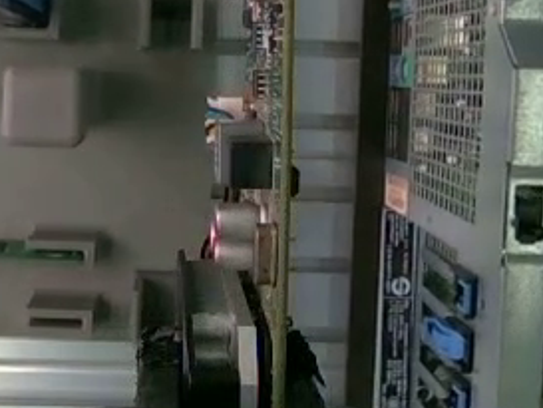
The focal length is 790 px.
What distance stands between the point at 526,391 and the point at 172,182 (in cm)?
21.2

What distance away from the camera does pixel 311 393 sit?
0.429ft

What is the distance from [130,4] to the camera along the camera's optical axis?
1.330 ft

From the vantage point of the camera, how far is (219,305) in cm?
13.9

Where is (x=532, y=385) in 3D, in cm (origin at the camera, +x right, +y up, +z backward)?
(8.8, -6.1, -28.5)

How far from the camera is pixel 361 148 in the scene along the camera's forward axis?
42.1cm

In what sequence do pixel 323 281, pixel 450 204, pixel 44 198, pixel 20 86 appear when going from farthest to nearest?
pixel 323 281
pixel 44 198
pixel 450 204
pixel 20 86

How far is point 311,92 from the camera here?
16.95 inches

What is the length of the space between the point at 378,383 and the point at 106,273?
6.24 inches

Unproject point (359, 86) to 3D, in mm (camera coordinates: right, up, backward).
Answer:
(47, 64, -431)

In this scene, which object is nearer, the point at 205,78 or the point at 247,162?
the point at 247,162

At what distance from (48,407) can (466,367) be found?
0.244m

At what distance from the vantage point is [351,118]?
1.424ft

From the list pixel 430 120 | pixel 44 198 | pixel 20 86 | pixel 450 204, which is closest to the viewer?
pixel 20 86

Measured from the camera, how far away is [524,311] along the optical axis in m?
0.281

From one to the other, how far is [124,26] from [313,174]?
131 millimetres

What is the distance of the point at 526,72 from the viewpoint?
10.49 inches

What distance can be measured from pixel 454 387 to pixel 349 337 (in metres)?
0.130

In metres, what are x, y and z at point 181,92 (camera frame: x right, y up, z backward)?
(-0.048, 0.060, -0.417)

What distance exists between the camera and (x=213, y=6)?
16.23 inches

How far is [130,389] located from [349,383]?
121 millimetres

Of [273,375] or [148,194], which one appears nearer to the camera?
[273,375]
